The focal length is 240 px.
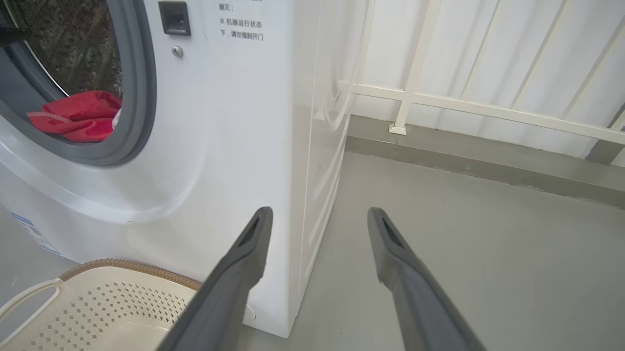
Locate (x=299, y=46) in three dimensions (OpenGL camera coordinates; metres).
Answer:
(-0.008, 0.096, -0.153)

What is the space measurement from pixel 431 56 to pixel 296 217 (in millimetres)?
1056

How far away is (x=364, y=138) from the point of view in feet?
3.305

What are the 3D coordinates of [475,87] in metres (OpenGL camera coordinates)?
(0.679, 0.446, -0.970)

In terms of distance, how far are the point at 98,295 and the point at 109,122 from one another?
28.8cm

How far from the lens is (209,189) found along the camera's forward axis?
0.238 meters

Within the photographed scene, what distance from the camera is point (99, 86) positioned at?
50.1cm

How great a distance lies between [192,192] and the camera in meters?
0.247

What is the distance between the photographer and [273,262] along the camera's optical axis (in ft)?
0.933

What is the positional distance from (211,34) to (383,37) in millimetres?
1033

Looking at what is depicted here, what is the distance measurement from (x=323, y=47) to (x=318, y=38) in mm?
22

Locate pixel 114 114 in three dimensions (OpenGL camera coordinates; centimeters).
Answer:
(-30.7, 12.5, -36.1)

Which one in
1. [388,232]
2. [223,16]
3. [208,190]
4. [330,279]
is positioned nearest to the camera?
[388,232]

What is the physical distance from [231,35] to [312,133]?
0.108m

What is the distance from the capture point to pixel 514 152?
1007 mm

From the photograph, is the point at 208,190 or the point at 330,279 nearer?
the point at 208,190

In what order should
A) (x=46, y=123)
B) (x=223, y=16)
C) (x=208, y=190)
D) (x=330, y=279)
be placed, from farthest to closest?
(x=330, y=279) → (x=46, y=123) → (x=208, y=190) → (x=223, y=16)

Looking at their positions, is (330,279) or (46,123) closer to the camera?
(46,123)

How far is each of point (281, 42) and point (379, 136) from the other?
94.5 centimetres

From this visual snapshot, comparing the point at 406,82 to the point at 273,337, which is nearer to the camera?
the point at 273,337

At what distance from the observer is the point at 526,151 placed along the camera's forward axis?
1033 mm

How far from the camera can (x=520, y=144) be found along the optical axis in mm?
1078

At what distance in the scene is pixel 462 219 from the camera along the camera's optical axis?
0.749 metres
